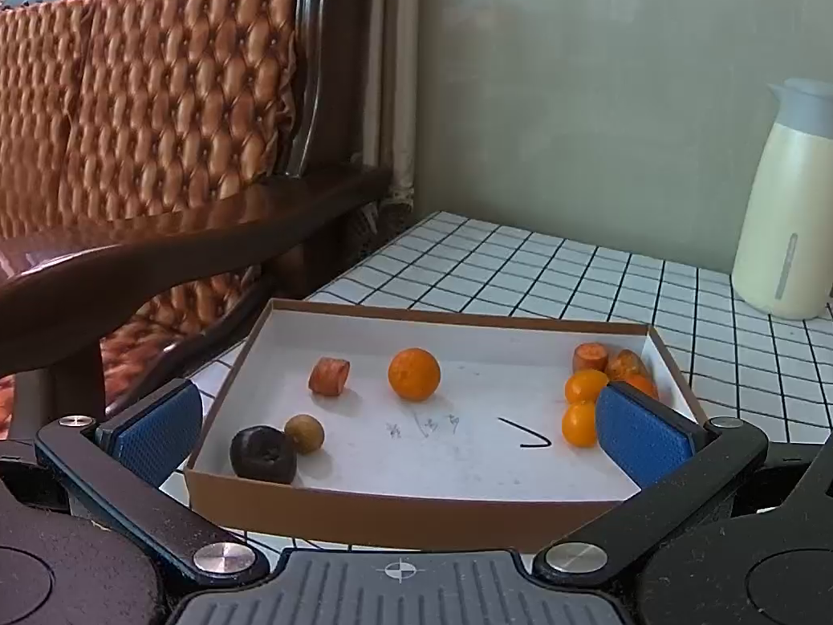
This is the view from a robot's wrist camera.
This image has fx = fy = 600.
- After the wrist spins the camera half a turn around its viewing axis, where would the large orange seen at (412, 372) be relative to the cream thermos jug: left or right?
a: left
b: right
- b: right
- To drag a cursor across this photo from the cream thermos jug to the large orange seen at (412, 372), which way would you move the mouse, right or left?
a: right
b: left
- b: left
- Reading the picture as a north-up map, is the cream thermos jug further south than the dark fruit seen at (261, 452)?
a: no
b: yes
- a: no
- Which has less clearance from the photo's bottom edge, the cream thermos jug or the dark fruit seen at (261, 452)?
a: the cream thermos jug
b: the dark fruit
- b: the dark fruit
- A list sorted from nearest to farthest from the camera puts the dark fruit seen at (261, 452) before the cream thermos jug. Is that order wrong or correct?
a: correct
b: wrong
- a: correct
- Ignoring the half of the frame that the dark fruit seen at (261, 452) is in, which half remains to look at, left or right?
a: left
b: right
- b: right
